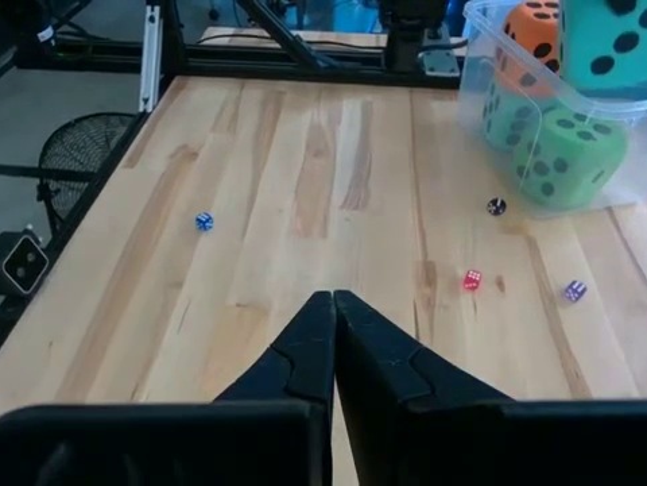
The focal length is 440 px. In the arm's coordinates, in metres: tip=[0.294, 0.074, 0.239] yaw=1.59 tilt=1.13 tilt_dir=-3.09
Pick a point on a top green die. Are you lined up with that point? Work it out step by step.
Top green die: pixel (622, 35)
Spot straight below the gripper: below the picture
Offset right in the picture ≈ 0.247 m
Offset up in the picture ≈ 0.302 m
Picture right, in the arm's axes = (cos(yaw), sin(yaw)) = (cos(1.59), sin(1.59)) = (-0.019, 1.000)
Picture up, in the arm's axes = (-sin(yaw), cos(yaw)) = (-1.000, -0.019)
Move = offset right * picture right + offset up * picture up = 0.247 * (-0.019, 1.000) + 0.302 * (-1.000, -0.019) = (-0.307, 0.241) m
Target = tip + move = (0.294, 0.074) + (-0.307, 0.241) = (-0.013, 0.315) m
Length of the move = sqrt((-0.307)^2 + 0.241^2) = 0.390 m
Lined up (within 0.02 m)? 0.390 >= 0.02, so no
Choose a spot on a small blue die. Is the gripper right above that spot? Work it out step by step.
Small blue die: pixel (202, 218)
Spot straight below the gripper: below the picture
Offset right in the picture ≈ -0.131 m
Offset up in the picture ≈ 0.286 m
Picture right, in the arm's axes = (cos(yaw), sin(yaw)) = (cos(1.59), sin(1.59)) = (-0.019, 1.000)
Picture up, in the arm's axes = (-sin(yaw), cos(yaw)) = (-1.000, -0.019)
Move = offset right * picture right + offset up * picture up = -0.131 * (-0.019, 1.000) + 0.286 * (-1.000, -0.019) = (-0.284, -0.136) m
Target = tip + move = (0.294, 0.074) + (-0.284, -0.136) = (0.010, -0.062) m
Length of the move = sqrt((-0.284)^2 + (-0.136)^2) = 0.315 m
Lined up (within 0.02 m)? 0.315 >= 0.02, so no
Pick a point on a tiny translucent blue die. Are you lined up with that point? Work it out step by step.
Tiny translucent blue die: pixel (577, 289)
Spot straight below the gripper: below the picture
Offset right in the picture ≈ 0.230 m
Offset up in the picture ≈ 0.186 m
Picture right, in the arm's axes = (cos(yaw), sin(yaw)) = (cos(1.59), sin(1.59)) = (-0.019, 1.000)
Picture up, in the arm's axes = (-sin(yaw), cos(yaw)) = (-1.000, -0.019)
Move = offset right * picture right + offset up * picture up = 0.230 * (-0.019, 1.000) + 0.186 * (-1.000, -0.019) = (-0.190, 0.226) m
Target = tip + move = (0.294, 0.074) + (-0.190, 0.226) = (0.104, 0.300) m
Length of the move = sqrt((-0.190)^2 + 0.226^2) = 0.295 m
Lined up (within 0.02 m)? 0.295 >= 0.02, so no
